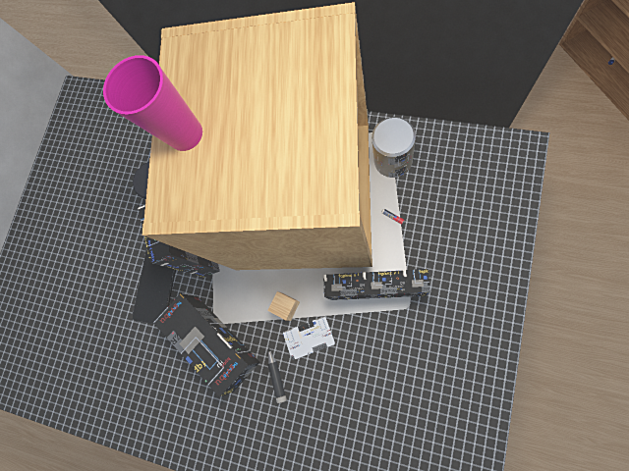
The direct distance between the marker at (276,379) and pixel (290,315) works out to 0.115 m.
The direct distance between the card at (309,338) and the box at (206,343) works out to 0.183 m.
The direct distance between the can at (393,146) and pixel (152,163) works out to 0.386 m.
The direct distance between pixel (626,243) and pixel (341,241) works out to 1.228 m.
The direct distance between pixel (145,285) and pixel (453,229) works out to 0.614 m.
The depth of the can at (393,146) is 0.701 m.
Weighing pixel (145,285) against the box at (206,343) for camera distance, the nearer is the box at (206,343).
